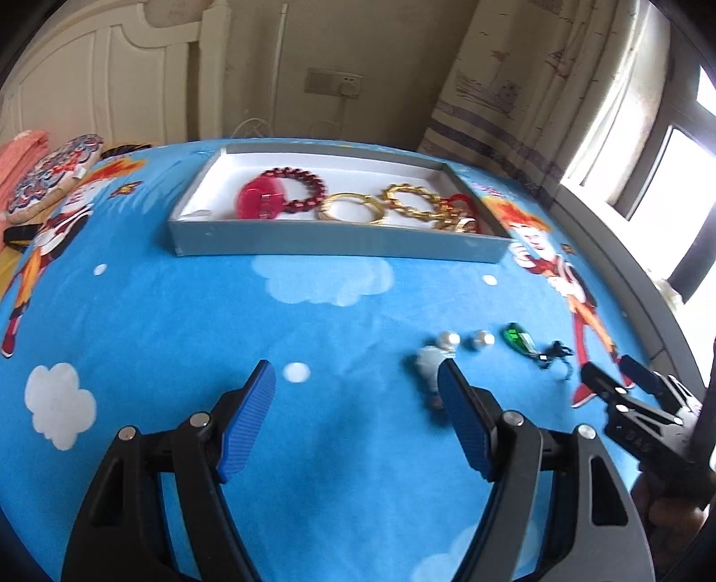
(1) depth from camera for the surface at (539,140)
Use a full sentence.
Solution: The surface at (539,140) sits 410 mm from the camera.
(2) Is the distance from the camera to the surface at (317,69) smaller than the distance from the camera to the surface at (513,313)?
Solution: no
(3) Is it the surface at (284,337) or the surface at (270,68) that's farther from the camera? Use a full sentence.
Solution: Of the surface at (284,337) and the surface at (270,68), the one with the larger depth is the surface at (270,68).
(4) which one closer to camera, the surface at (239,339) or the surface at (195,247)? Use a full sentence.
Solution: Between the surface at (239,339) and the surface at (195,247), the one more in the foreground is the surface at (239,339).
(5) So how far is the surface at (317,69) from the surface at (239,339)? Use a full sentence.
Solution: The estimated distance from the surface at (239,339) to the surface at (317,69) is 867 mm.
